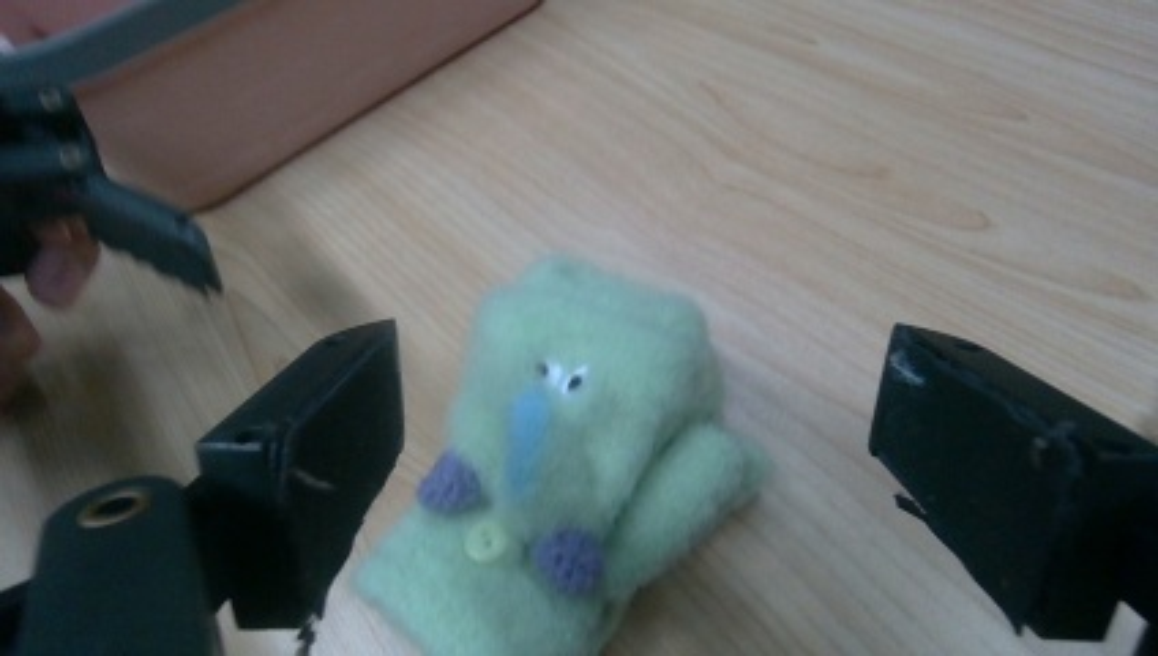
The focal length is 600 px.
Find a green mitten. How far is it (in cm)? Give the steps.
Position in the image: (588, 474)
Edge pixels: (448, 425), (698, 541)
Apparent span = √((698 - 448)² + (541 - 425)²) = 276 px
Actual span ≈ 7.4 cm
Depth = focal length × actual span / apparent span = 600 × 7.4 / 276 = 16.1 cm
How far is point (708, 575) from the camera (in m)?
0.167
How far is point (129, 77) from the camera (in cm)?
22.6
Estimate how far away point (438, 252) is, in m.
0.248
